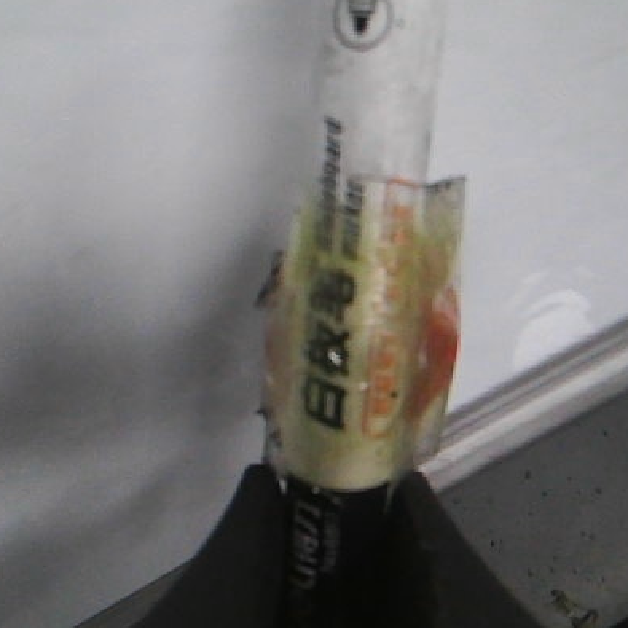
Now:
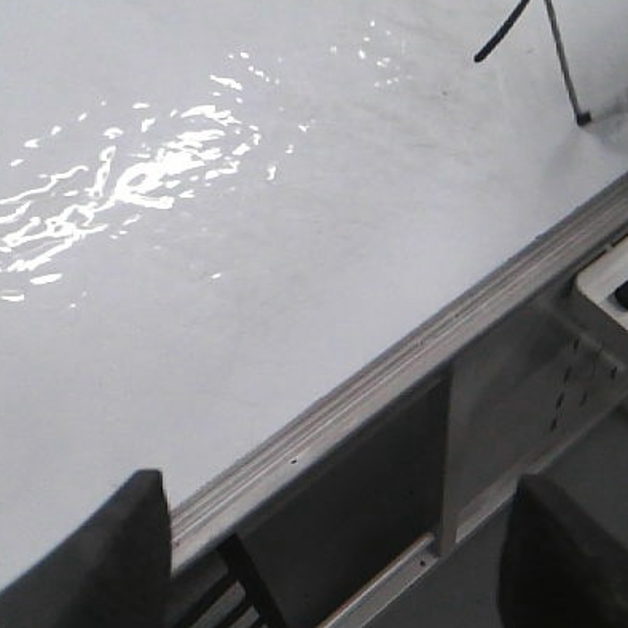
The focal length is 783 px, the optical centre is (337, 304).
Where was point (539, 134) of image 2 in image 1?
out of view
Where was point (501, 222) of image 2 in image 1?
out of view
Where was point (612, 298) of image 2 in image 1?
out of view
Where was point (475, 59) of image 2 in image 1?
out of view
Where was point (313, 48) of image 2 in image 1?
out of view
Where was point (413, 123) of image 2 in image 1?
out of view
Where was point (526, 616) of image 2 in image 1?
on the gripper
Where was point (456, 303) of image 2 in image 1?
out of view
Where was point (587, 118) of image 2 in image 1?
out of view
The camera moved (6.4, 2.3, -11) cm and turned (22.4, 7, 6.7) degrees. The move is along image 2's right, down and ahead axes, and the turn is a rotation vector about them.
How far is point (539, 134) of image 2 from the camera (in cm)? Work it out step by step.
Match in image 1: out of view, so can't triangulate
Estimated depth ≈ 32.6 cm
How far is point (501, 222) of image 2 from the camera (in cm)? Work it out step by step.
Match in image 1: out of view, so can't triangulate
Estimated depth ≈ 32.3 cm
